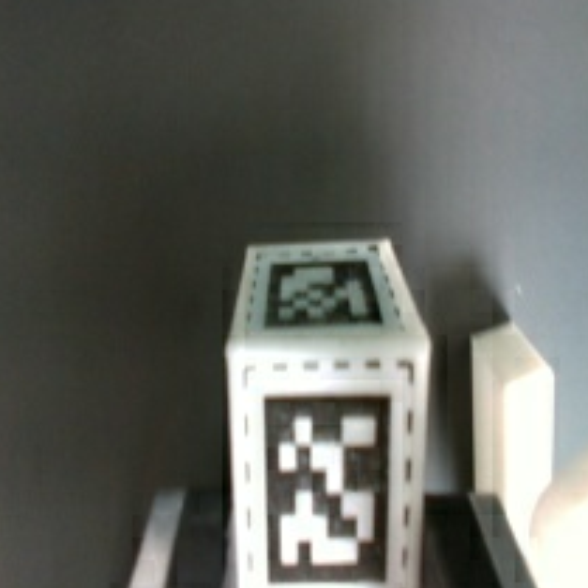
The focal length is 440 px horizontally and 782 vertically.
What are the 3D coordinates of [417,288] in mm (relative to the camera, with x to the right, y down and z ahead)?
(56, -1, 202)

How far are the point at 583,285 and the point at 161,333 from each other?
196mm

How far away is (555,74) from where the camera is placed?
0.19 metres

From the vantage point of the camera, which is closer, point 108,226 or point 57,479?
point 108,226

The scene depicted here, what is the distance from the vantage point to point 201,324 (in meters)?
0.20

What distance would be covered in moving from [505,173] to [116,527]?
19.9cm

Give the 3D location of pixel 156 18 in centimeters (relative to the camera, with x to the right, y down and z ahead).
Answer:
(-5.2, -5.9, 16.8)

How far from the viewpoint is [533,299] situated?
209 mm

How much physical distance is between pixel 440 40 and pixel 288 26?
0.06 metres

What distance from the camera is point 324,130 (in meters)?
0.18

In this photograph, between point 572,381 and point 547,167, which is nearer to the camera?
point 547,167

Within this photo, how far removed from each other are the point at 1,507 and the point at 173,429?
80 mm

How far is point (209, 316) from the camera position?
19.5cm

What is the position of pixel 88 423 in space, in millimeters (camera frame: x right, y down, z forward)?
(-91, 32, 199)

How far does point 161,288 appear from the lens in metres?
0.19

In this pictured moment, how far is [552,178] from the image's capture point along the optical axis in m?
0.20

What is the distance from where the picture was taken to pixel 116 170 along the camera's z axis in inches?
7.00

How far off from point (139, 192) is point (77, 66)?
34 millimetres

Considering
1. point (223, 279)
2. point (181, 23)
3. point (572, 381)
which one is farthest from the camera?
point (572, 381)

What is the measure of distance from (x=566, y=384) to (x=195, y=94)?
0.19m

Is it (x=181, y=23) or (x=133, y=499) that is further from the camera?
(x=133, y=499)

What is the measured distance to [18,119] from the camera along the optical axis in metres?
0.17

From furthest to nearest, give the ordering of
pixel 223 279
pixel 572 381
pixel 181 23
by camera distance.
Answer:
pixel 572 381, pixel 223 279, pixel 181 23
